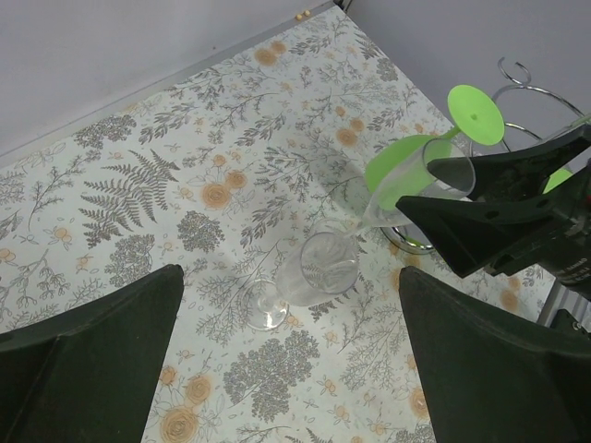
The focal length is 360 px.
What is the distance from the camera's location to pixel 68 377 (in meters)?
0.076

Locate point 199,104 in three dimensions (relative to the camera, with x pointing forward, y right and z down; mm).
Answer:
(555, -153, -188)

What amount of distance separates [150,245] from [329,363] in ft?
0.916

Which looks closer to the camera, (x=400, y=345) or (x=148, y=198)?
(x=148, y=198)

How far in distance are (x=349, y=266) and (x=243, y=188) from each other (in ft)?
0.900

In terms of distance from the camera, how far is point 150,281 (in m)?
0.121

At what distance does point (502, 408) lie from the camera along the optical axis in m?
0.076

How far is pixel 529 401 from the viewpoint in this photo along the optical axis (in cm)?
6.7

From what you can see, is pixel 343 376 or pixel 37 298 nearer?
pixel 37 298

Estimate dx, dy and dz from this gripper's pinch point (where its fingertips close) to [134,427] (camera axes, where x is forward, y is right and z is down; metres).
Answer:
(-0.042, -0.045, 0.042)

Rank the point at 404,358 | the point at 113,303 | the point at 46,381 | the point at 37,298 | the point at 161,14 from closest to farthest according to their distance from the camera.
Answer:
1. the point at 46,381
2. the point at 113,303
3. the point at 37,298
4. the point at 161,14
5. the point at 404,358

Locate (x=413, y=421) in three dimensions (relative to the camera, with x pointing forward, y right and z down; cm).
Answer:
(49.0, 15.9, 26.9)

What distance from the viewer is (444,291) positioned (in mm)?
110

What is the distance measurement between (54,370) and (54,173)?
464 mm

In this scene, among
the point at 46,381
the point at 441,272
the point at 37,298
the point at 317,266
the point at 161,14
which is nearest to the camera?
the point at 46,381

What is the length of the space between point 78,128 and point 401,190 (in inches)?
16.96

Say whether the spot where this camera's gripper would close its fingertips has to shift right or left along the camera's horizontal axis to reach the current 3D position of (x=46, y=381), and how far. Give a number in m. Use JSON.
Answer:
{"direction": "left", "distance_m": 0.045}

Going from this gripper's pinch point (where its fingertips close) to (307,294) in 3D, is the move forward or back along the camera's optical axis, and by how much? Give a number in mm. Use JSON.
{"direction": "forward", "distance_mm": 156}

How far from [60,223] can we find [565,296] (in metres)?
0.847

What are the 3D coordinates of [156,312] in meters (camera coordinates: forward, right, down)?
(0.122, -0.048, 0.029)

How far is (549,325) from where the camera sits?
64.0cm

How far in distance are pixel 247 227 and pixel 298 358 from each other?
190 mm

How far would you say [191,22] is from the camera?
51.0 centimetres

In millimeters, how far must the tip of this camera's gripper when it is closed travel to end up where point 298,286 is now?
162

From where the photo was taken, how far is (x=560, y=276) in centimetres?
25.4

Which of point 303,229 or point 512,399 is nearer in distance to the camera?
point 512,399

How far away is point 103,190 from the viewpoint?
1.508 ft
